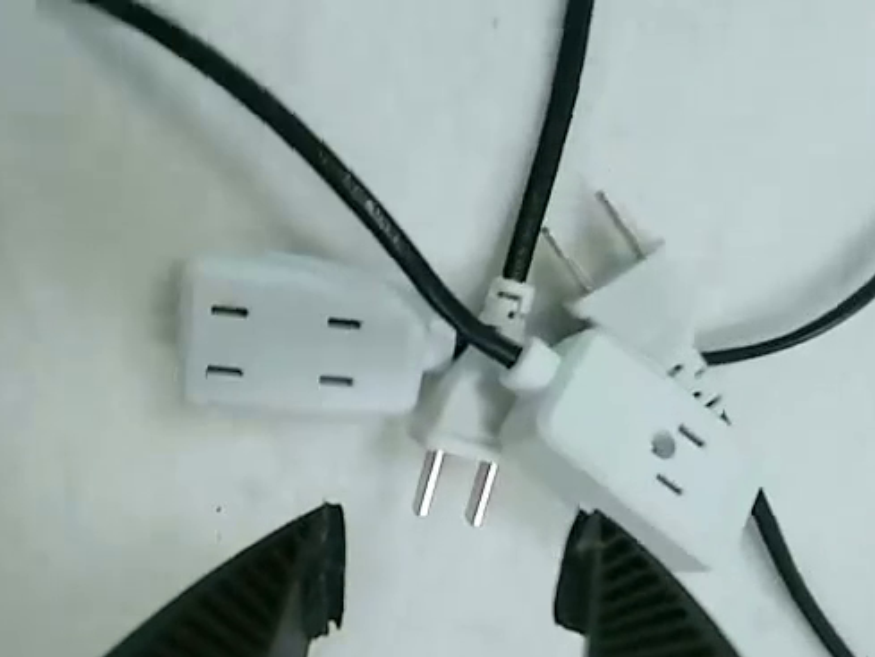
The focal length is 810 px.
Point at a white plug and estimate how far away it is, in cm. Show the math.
Position in the image: (301, 335)
Endpoints: (181, 329), (453, 339)
Apparent size = √((453 − 181)² + (339 − 329)²) = 272 px
Real size ≈ 5.6 cm
Distance = focal length × real size ÷ apparent size = 810 × 5.6 ÷ 272 = 16.7 cm
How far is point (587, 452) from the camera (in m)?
0.160
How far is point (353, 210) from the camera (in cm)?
15.7
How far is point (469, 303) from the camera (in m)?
0.174
